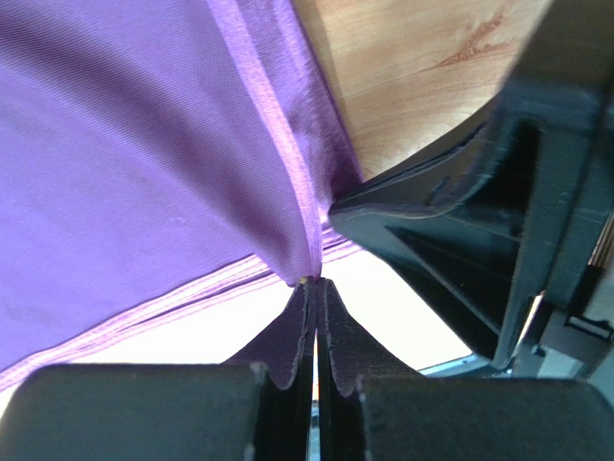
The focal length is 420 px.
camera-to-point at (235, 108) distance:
13.9 centimeters
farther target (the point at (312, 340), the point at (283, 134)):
The point at (283, 134)
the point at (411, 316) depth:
23.5 centimeters
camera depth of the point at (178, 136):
14.6 centimeters
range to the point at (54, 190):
15.6 centimeters
